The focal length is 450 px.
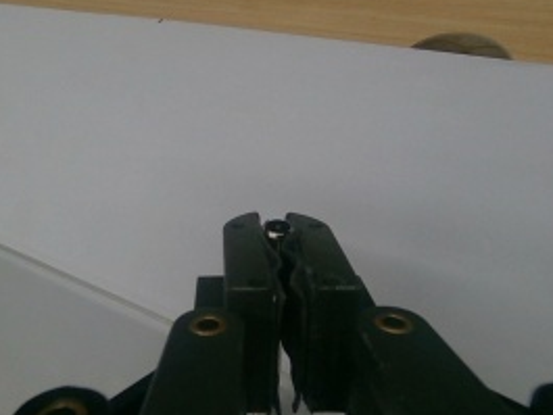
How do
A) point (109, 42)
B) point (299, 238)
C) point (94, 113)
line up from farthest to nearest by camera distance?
point (109, 42)
point (94, 113)
point (299, 238)

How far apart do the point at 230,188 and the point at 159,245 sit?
0.035m

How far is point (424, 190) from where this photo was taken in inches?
6.56

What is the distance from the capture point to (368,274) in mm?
151

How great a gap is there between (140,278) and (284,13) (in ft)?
0.609

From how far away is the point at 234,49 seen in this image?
227mm

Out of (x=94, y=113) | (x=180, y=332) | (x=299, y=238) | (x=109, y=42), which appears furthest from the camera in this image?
(x=109, y=42)

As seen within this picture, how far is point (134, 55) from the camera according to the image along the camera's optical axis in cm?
23.8

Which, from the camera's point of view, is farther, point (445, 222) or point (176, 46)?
point (176, 46)

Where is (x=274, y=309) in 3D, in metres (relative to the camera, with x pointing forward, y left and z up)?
(0.078, 0.000, -0.018)

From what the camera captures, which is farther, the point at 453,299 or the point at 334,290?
the point at 453,299

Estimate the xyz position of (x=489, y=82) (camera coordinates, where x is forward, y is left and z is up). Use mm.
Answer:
(191, -84, 50)

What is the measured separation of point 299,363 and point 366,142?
11.6 centimetres

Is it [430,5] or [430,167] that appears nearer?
[430,167]

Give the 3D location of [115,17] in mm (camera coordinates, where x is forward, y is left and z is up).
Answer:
(261, 94, 112)

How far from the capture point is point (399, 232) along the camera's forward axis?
15.8cm

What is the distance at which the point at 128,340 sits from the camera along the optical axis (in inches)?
5.81

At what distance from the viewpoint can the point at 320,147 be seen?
184mm

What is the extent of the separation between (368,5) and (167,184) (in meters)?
0.160

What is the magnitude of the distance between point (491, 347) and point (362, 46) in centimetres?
14.0

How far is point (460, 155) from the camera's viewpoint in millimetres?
173

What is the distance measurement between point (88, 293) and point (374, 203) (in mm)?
109

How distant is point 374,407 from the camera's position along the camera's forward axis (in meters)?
0.067
